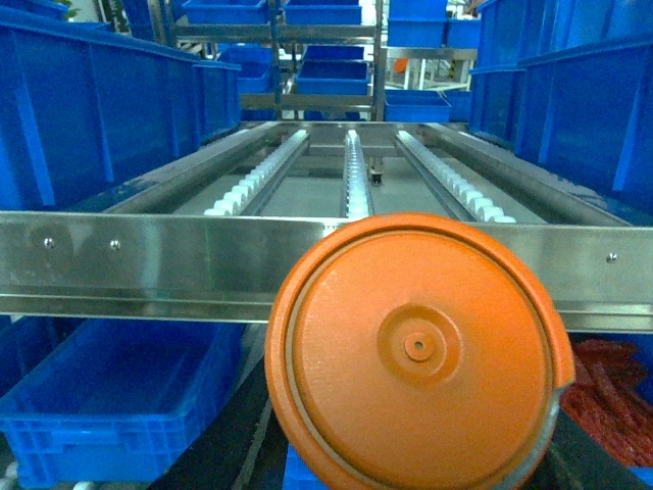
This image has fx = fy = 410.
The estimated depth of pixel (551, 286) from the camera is 14 inches.
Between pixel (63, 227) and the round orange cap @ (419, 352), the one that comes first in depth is the round orange cap @ (419, 352).
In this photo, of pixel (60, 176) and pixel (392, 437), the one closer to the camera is pixel (392, 437).
